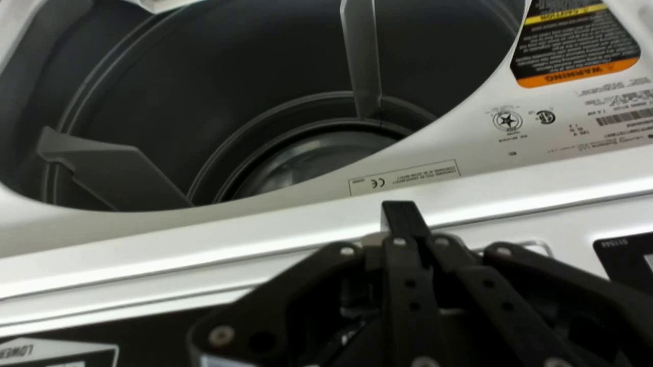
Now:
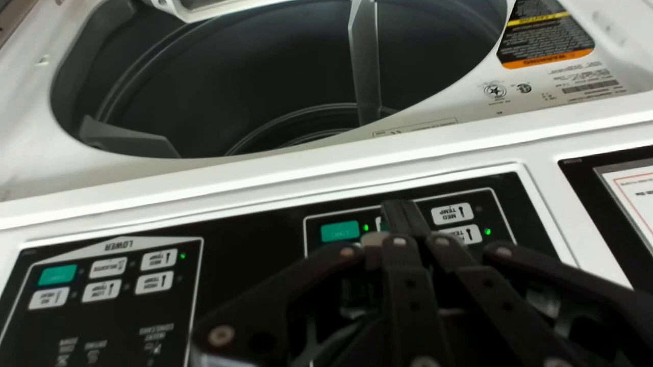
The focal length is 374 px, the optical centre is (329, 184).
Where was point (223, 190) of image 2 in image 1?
[152, 271]
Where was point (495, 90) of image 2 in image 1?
[507, 120]
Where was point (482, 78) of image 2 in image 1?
[490, 102]
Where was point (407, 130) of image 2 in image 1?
[393, 179]
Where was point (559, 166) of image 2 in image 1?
[596, 250]
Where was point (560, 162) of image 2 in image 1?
[596, 244]
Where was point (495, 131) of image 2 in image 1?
[507, 192]
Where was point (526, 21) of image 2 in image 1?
[550, 17]
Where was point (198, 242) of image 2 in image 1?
[111, 353]
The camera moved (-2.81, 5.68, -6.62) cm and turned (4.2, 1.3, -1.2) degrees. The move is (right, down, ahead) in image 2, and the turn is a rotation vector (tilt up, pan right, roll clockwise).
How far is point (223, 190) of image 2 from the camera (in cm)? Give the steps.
Same point in image 1: (152, 271)
Lens distortion: small
Without the rotation = (152, 271) rotated by (-4.2, -1.3, 1.2) degrees = (136, 298)
Disparity in y = 298 − 190 = 108 px
Pixels from centre = 298 − 184 = 114 px
Depth = (focal length × move down − pixels from centre × move ahead) / disparity = (374 × 5.68 − 114 × (-6.62)) / 108 = (2124.32 − (-754.68)) / 108 = 2879 / 108 = 26.7 cm
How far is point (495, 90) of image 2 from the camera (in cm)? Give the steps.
Same point in image 1: (507, 120)
Lens distortion: small
Without the rotation = (507, 120) rotated by (-4.2, -1.3, 1.2) degrees = (496, 152)
Disparity in y = 152 − 90 = 62 px
Pixels from centre = 152 − 184 = -32 px
Depth = (focal length × move down − pixels from centre × move ahead) / disparity = (374 × 5.68 − (-32) × (-6.62)) / 62 = (2124.32 − 211.84) / 62 = 1912.48 / 62 = 30.8 cm
